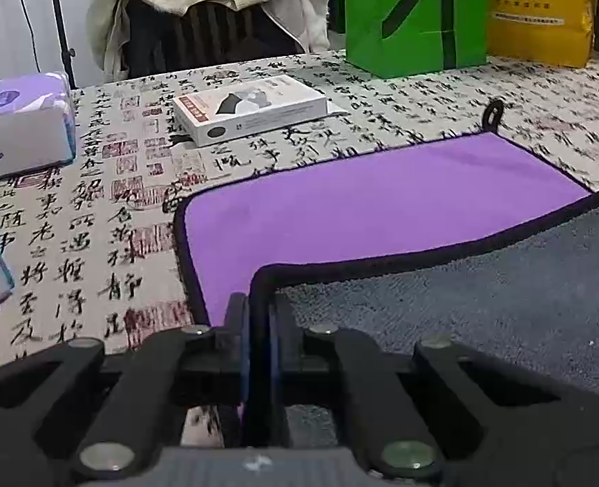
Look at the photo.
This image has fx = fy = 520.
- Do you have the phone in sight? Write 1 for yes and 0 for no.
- 0
- Pick the nearer of the spot at pixel <59, 439> and the flat white box. If something is missing from the image, reply "n/a".
- The spot at pixel <59, 439>
- Could you figure out which of the purple towel @ <374, 196> and the spot at pixel <48, 485> is farther away? If something is missing from the image, reply "n/a".
- The purple towel @ <374, 196>
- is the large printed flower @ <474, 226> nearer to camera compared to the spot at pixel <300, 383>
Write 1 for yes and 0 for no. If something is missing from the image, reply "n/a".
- n/a
- How far back from the lens is the spot at pixel <501, 65> (cm)?
- 63.9 centimeters
